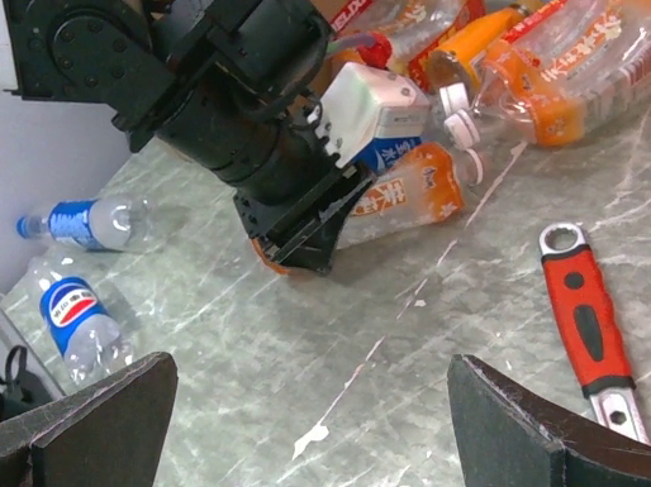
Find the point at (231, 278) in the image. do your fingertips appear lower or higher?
The fingertips are lower in the image.
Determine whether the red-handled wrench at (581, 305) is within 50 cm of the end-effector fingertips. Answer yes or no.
yes
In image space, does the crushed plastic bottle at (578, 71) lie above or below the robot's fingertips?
The crushed plastic bottle at (578, 71) appears above the robot's fingertips in the photo.
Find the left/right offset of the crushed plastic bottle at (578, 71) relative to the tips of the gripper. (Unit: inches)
7.7 in right or so.
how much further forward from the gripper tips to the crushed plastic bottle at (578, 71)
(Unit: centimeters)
Around 32.8 cm forward.
